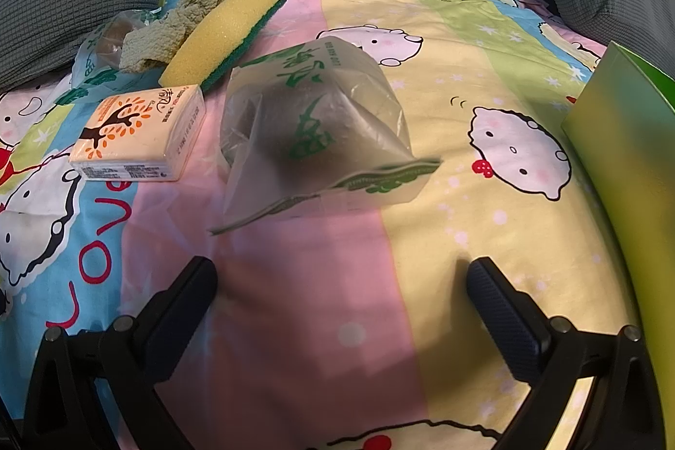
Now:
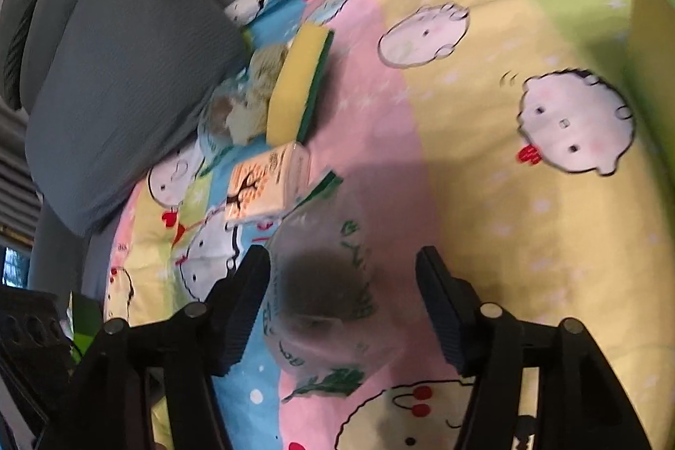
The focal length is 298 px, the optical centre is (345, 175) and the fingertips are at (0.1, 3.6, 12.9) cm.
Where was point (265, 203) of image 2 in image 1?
[137, 145]
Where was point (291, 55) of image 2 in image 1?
out of view
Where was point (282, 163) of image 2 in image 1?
[177, 103]
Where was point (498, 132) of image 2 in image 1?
[449, 141]
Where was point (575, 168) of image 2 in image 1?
[526, 188]
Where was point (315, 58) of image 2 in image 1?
[266, 6]
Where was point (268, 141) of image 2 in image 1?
[163, 78]
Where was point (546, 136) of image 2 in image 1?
[497, 156]
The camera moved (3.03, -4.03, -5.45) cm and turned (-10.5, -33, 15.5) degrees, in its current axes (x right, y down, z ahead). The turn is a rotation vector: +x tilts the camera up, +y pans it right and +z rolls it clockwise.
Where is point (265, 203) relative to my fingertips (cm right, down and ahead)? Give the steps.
Same point in image 1: (137, 145)
Lens distortion: noticeable, but triangulation still works here
Without the rotation = (137, 145) rotated by (10.5, 33, -15.5) degrees = (325, 125)
Shift in y = 125 - 203 = -78 px
Pixels from centre = 125 - 175 = -50 px
Depth = (focal length * move down - pixels from centre * move ahead) / shift = (298 * (-4.03) - (-50) * (-5.45)) / (-78) = (-1200.94 - 272.5) / (-78) = -1473.44 / (-78) = 18.9 cm
Right of the camera: about -5.2 cm
Down from the camera: about 1.8 cm
Offset = (right, down, depth) - fingertips = (-5.2, 1.8, 18.9) - (0.1, 3.6, 12.9) = (-5.3, -1.8, 6.0) cm
Would closing now pinch that exact spot? no
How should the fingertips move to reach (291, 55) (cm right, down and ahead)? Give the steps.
Same point in image 1: out of view, so can't triangulate
Depth: about 20.1 cm
Right of the camera: about -3.9 cm
Down from the camera: about -8.8 cm
Offset = (right, down, depth) - fingertips = (-3.9, -8.8, 20.1) - (0.1, 3.6, 12.9) = (-4.0, -12.4, 7.2) cm
Would closing now pinch that exact spot? no
